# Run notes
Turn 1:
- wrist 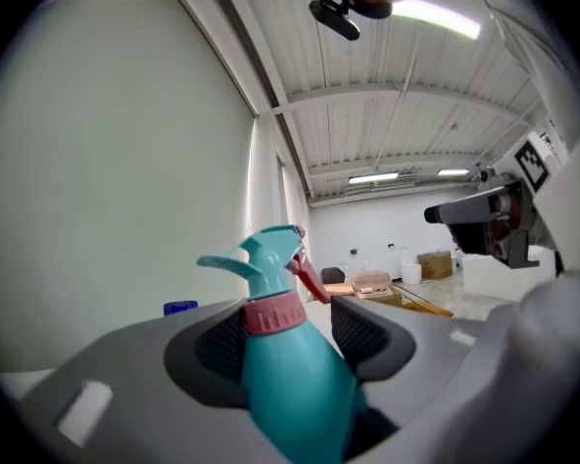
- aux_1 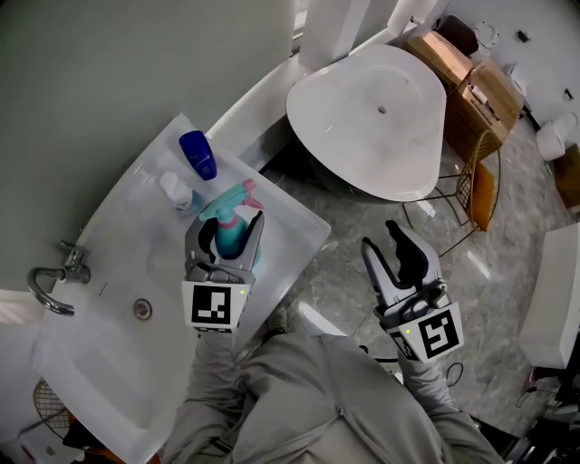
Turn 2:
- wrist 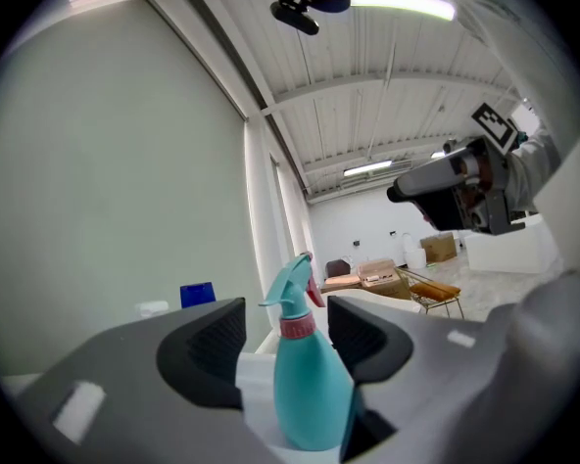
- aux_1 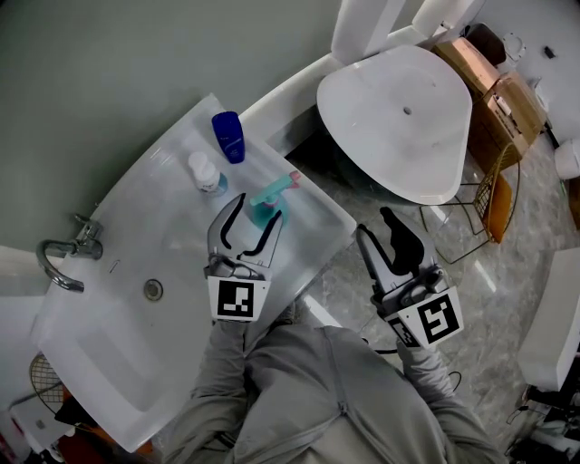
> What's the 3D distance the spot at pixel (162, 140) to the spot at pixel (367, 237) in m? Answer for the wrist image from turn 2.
roughly 4.28 meters
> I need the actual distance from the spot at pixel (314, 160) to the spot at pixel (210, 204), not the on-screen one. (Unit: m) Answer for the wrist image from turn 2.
Roughly 2.79 meters.
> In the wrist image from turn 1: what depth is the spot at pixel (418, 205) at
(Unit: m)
Maybe 3.46 meters.
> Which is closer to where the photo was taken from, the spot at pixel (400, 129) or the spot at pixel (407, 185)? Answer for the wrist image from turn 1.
Going with the spot at pixel (400, 129).
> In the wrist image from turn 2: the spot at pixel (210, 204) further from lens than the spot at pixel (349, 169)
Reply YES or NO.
NO
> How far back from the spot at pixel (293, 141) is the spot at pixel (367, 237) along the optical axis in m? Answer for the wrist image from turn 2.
Around 1.45 meters deeper.
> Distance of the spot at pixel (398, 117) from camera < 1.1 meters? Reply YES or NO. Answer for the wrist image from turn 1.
NO
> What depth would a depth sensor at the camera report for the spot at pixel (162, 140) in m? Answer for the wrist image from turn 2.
About 0.43 meters from the camera.
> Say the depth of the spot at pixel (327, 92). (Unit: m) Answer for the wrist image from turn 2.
Approximately 1.31 meters.
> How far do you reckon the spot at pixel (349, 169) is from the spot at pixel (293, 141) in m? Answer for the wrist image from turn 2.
Somewhere around 1.38 meters.
